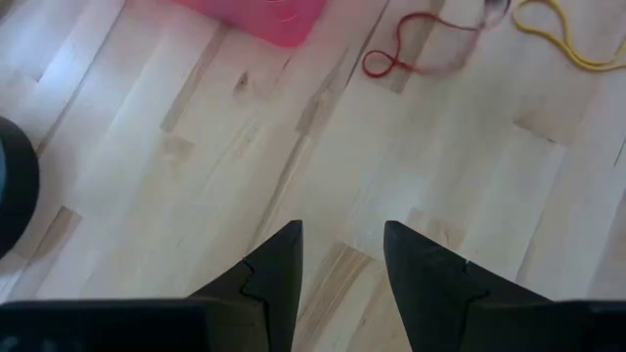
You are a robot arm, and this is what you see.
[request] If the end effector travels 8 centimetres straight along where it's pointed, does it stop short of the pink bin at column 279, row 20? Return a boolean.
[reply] True
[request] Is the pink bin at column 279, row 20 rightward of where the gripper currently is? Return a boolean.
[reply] False
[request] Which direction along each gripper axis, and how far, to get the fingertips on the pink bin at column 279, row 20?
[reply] Left by 3.8 centimetres, up by 8.8 centimetres, forward by 16.8 centimetres
